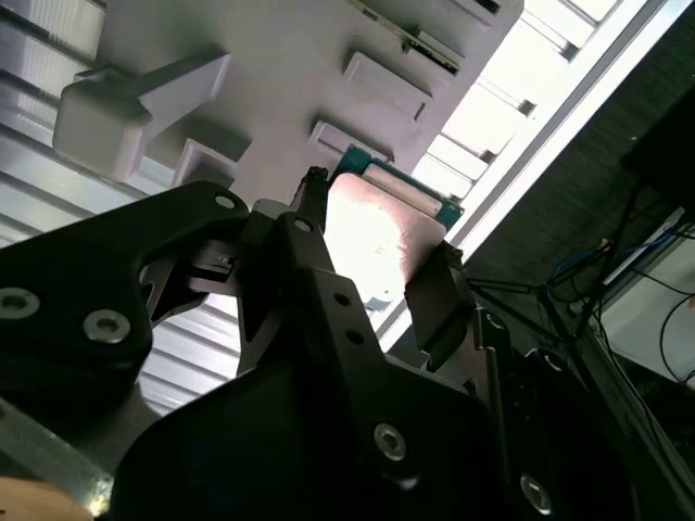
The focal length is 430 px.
1. the cpu at pixel (387,228) or the spot at (674,320) nearer to camera
The cpu at pixel (387,228).
2. Compute the depth of the spot at (95,276) in camera coordinates. Roughly is fine.
7 cm.
3. how far away is the spot at (557,299) from the camera in this shot
Roughly is fine.
130 cm.
